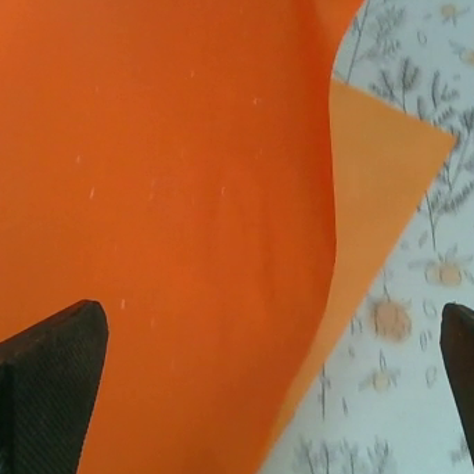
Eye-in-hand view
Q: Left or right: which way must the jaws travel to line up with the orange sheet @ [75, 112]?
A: left
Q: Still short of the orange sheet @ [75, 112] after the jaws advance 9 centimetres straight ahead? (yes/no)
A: yes
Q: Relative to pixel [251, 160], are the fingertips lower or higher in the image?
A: lower
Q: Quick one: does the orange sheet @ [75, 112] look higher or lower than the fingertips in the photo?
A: higher
